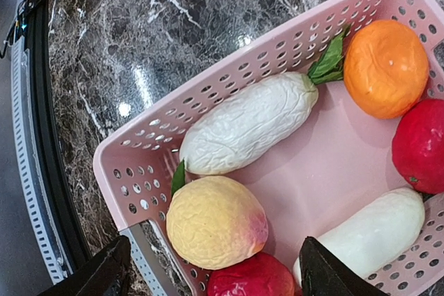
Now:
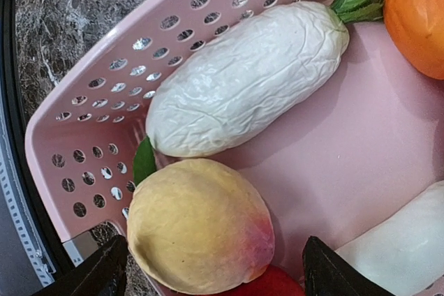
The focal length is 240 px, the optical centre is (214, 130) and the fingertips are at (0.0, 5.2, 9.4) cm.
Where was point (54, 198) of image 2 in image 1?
[116, 198]
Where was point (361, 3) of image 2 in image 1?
[326, 71]
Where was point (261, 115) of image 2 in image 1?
[258, 147]
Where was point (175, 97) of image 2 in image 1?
[204, 134]
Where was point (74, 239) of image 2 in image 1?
[130, 228]
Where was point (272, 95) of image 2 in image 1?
[266, 134]
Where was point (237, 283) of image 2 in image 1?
[244, 254]
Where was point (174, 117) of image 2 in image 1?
[203, 147]
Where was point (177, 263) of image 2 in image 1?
[206, 238]
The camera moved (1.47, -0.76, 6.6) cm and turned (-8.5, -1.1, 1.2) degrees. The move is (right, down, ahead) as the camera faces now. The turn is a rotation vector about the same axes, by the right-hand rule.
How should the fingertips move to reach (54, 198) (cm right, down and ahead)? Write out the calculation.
Match in image 1: (116, 198)
Lens distortion: too large to triangulate
Depth by eye ≈ 10.0 cm
Right of the camera ≈ -8.2 cm
Down from the camera ≈ 3.5 cm
From the fingertips = (right, down, depth) - fingertips = (-8.2, 3.5, 10.0) - (0.0, 5.2, 9.4) = (-8.2, -1.7, 0.6) cm
Between the fingers? no
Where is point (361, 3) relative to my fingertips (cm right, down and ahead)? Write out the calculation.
Match in image 1: (326, 71)
Lens distortion: too large to triangulate
Depth by eye ≈ 9.8 cm
Right of the camera ≈ 7.7 cm
Down from the camera ≈ -6.7 cm
From the fingertips = (right, down, depth) - fingertips = (7.7, -6.7, 9.8) - (0.0, 5.2, 9.4) = (7.7, -11.9, 0.4) cm
Between the fingers? no
